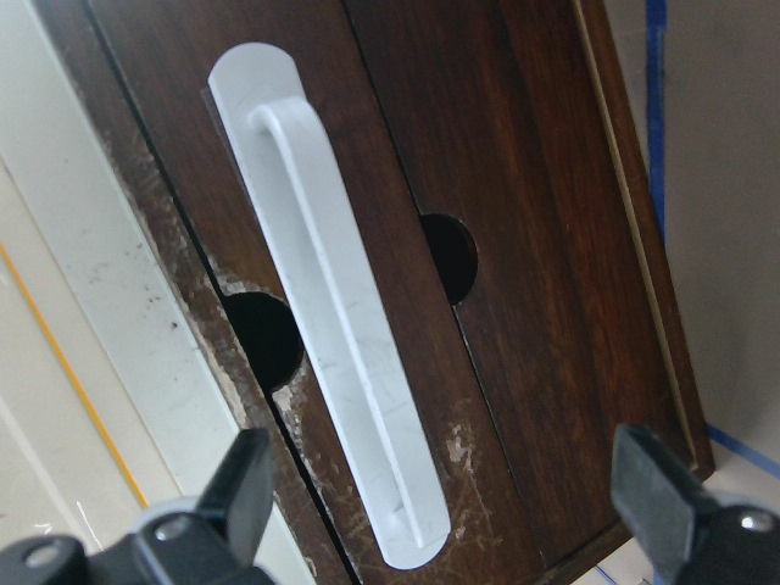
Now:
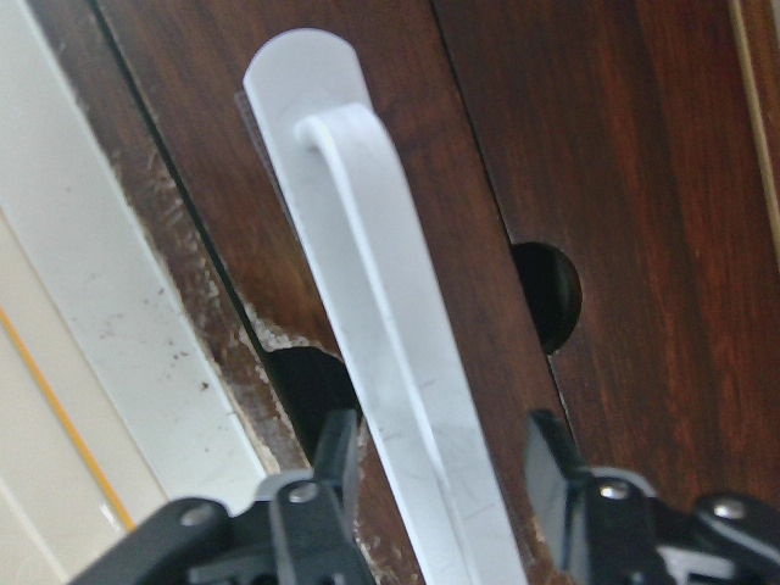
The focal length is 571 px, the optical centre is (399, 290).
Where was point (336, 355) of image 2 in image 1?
[282, 299]
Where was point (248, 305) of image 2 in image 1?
[210, 256]
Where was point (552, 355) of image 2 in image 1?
[456, 305]
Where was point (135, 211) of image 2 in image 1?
[121, 179]
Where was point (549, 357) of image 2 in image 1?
[453, 307]
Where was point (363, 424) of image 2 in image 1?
[304, 357]
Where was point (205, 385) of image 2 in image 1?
[174, 325]
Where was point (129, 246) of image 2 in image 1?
[114, 208]
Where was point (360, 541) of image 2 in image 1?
[303, 457]
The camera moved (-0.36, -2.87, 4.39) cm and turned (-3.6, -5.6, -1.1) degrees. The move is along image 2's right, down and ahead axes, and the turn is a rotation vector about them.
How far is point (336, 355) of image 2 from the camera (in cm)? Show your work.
In image 1: (282, 299)
Lens distortion: small
Without the rotation = (282, 299) rotated by (3.6, 5.6, 1.1) degrees = (339, 262)
Parallax in y = 262 − 355 = -93 px
Pixels from centre = 262 − 290 = -28 px
Depth = (focal length × move down − pixels from centre × move ahead) ÷ parallax = (571 × (-2.87) − (-28) × 4.39) ÷ (-93) = (-1638.77 − (-122.92)) ÷ (-93) = -1515.85 ÷ (-93) = 16.3 cm
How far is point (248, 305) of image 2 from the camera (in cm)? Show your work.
In image 1: (210, 256)
Lens distortion: small
Without the rotation = (210, 256) rotated by (3.6, 5.6, 1.1) degrees = (270, 218)
Parallax in y = 218 − 305 = -87 px
Pixels from centre = 218 − 290 = -72 px
Depth = (focal length × move down − pixels from centre × move ahead) ÷ parallax = (571 × (-2.87) − (-72) × 4.39) ÷ (-87) = (-1638.77 − (-316.08)) ÷ (-87) = -1322.69 ÷ (-87) = 15.2 cm
